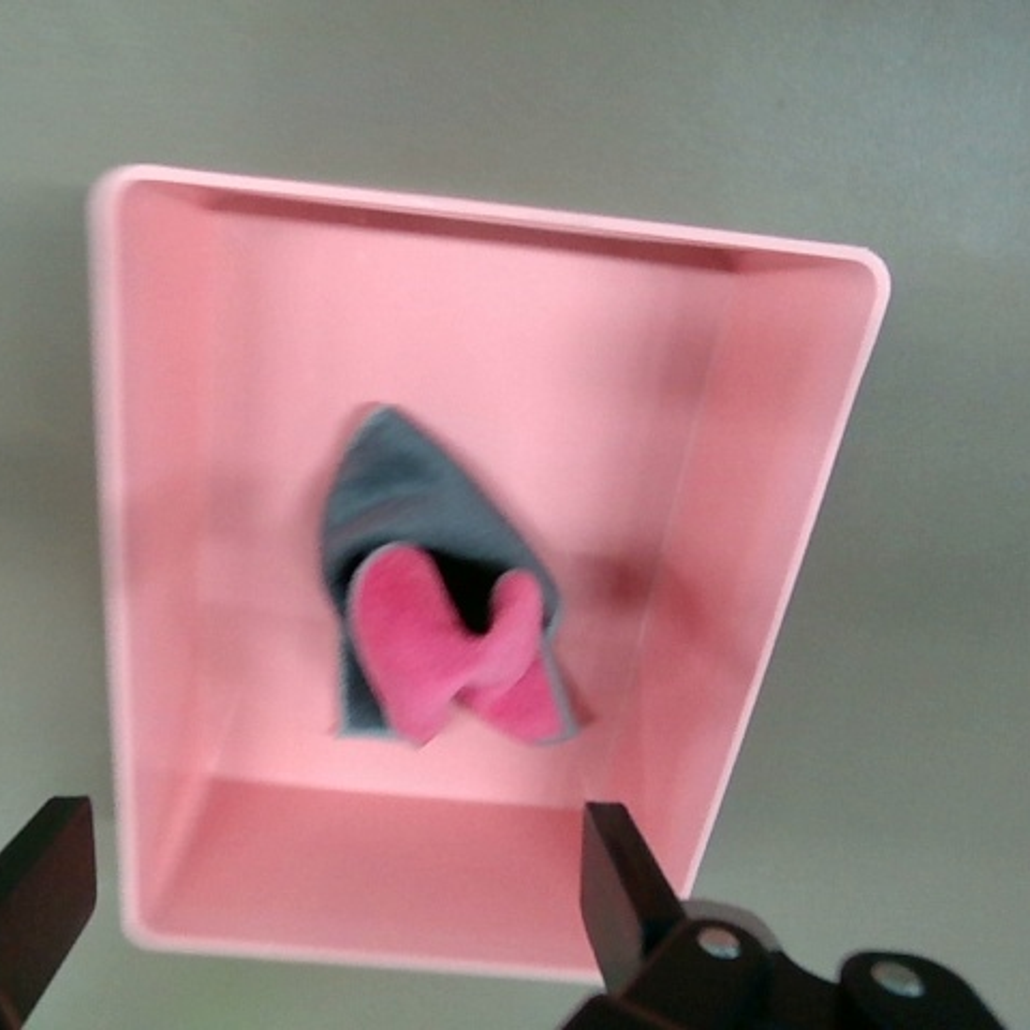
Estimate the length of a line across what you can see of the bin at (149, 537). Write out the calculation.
True size ≈ 24.1 cm
Opposite edges: (106, 552), (778, 625)
Size in the image = √((778 − 106)² + (625 − 552)²) = 676 px
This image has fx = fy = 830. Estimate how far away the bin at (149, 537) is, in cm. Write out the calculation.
Distance = focal length × true size / size in the image = 830 × 24.1 / 676 = 29.6 cm
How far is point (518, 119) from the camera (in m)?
0.325
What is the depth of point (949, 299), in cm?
35.2
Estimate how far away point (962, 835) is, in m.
0.469
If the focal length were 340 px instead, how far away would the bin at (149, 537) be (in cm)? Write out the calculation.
Distance = focal length × true size / size in the image = 340 × 24.1 / 676 = 12.1 cm
